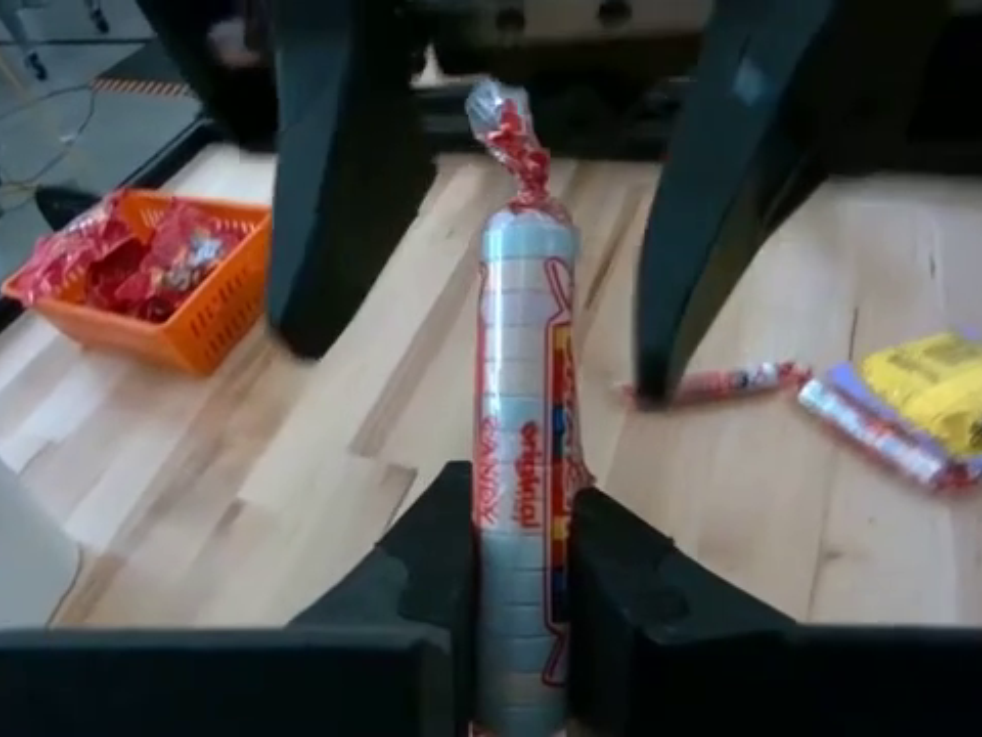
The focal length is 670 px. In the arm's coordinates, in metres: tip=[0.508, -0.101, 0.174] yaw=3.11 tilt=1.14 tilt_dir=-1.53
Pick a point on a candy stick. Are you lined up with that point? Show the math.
Candy stick: at (518, 389)
Going straight down, the gripper lands at: (502, 490)
Offset right in the image ≈ 0.004 m
Offset up in the image ≈ -0.006 m, after correcting for the viewing angle (in raw pixels, the point is above the landing spot)
Image right, in the arm's axes = (cos(yaw), sin(yaw)) = (cos(3.11), sin(3.11)) = (-1.000, 0.032)
Image up, in the arm's axes = (-sin(yaw), cos(yaw)) = (-0.032, -1.000)
Move = offset right × image right + offset up × image up = 0.004 × (-1.000, 0.032) + (-0.006) × (-0.032, -1.000) = (-0.004, 0.006) m
Target = tip + move = (0.508, -0.101) + (-0.004, 0.006) = (0.504, -0.095) m
Length of the move = √((-0.004)² + 0.006²) = 0.007 m
Lined up (within 0.02 m)? 0.007 < 0.02, so yes
